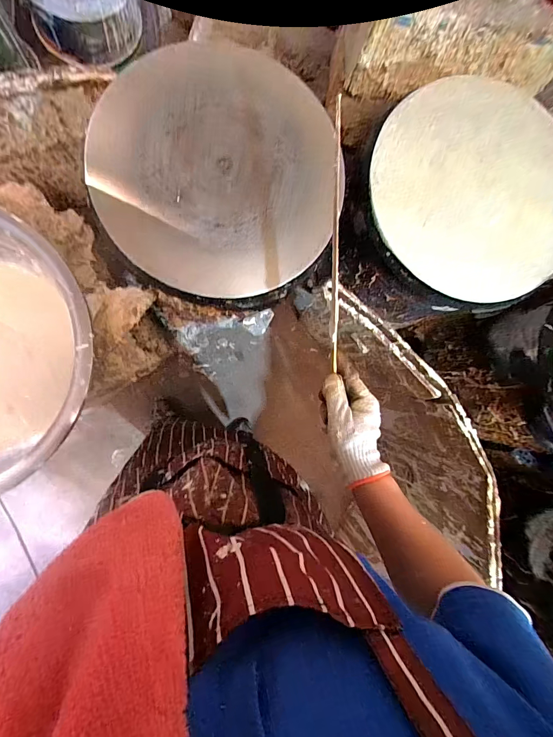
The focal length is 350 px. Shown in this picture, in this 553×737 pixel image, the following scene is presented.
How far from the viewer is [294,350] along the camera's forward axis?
4.601 ft

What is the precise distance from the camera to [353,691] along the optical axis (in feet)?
0.629

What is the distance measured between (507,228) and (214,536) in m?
0.677

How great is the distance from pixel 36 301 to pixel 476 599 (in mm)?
847

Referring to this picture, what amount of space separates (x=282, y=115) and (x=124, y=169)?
256mm

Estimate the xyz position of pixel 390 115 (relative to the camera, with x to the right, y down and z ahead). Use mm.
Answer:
(191, -422, 588)

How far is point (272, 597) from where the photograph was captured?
8.19 inches

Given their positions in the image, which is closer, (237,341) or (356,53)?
(356,53)

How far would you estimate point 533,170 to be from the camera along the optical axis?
24.12 inches

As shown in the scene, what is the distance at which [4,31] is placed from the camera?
0.850m

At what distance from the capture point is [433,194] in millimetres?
592

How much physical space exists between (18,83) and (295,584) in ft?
3.118

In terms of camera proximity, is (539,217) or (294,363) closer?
(539,217)

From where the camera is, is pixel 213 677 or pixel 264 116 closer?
pixel 213 677

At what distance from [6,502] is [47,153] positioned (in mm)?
1181

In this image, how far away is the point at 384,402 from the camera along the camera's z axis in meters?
1.091

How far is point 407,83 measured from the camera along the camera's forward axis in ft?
2.482

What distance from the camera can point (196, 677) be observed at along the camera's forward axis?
19.4 cm

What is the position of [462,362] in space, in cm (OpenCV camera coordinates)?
(45.3, -1.5, 85.9)

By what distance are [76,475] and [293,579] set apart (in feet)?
4.384

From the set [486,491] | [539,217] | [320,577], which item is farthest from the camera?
[486,491]

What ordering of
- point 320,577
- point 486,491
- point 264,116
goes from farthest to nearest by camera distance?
point 486,491
point 264,116
point 320,577

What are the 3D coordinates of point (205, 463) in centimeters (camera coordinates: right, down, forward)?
(-9.3, 12.5, 46.4)
